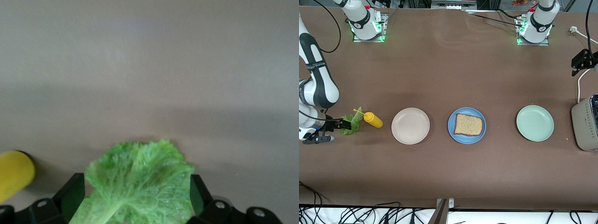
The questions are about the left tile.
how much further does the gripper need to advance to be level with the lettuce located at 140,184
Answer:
3.0 centimeters
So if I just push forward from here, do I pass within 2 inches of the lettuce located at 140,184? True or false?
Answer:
True
